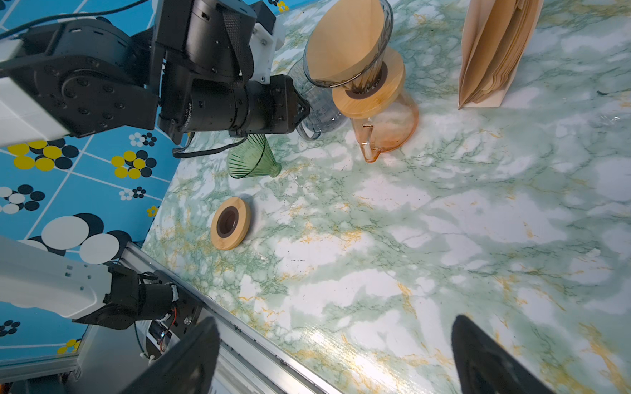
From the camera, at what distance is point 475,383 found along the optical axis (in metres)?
0.077

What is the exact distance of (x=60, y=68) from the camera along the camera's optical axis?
0.611ft

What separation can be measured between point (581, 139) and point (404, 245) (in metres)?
0.227

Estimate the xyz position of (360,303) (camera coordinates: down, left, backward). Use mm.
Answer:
(136, -63, -324)

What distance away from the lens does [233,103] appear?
0.874 ft

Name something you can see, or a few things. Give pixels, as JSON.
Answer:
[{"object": "dripper", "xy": [375, 70]}]

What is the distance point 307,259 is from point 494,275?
253 mm

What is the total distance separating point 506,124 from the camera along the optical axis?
28.8 cm

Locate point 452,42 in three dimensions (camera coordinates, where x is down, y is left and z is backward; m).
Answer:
(-0.236, -0.222, -0.366)

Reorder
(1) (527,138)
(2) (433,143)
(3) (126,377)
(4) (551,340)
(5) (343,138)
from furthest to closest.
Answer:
1. (3) (126,377)
2. (5) (343,138)
3. (2) (433,143)
4. (1) (527,138)
5. (4) (551,340)

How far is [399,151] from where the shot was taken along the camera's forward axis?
1.177 ft

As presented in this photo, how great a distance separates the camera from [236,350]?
0.418 meters

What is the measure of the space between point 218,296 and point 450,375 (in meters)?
0.399

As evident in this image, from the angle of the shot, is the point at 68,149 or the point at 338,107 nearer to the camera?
the point at 338,107

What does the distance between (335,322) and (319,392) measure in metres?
0.082

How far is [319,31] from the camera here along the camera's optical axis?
284 millimetres

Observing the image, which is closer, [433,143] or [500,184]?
[500,184]

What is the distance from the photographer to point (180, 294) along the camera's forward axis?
524 millimetres
